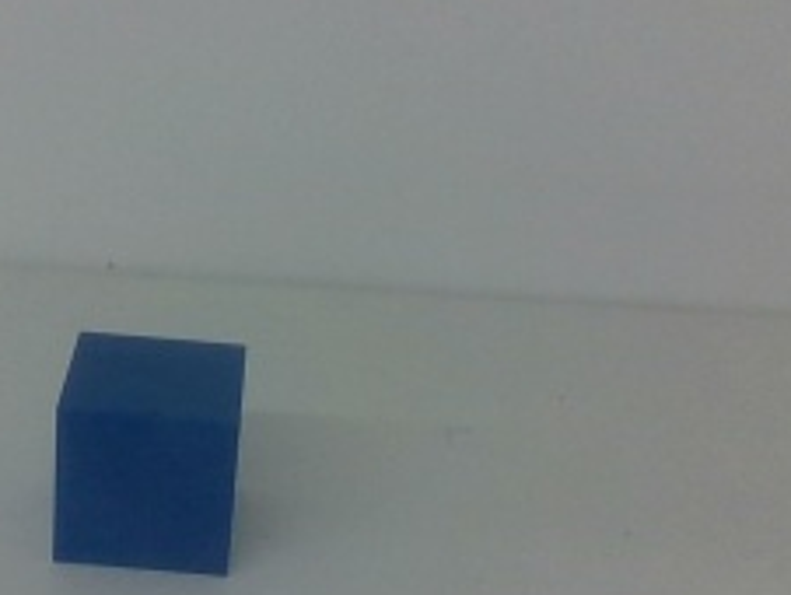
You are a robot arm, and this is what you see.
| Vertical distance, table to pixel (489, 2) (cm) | 12.2 |
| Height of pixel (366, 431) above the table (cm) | 0.0 |
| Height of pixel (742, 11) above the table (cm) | 12.4 |
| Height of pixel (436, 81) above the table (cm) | 9.0 |
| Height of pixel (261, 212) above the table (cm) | 3.2 |
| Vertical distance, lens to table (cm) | 26.0 |
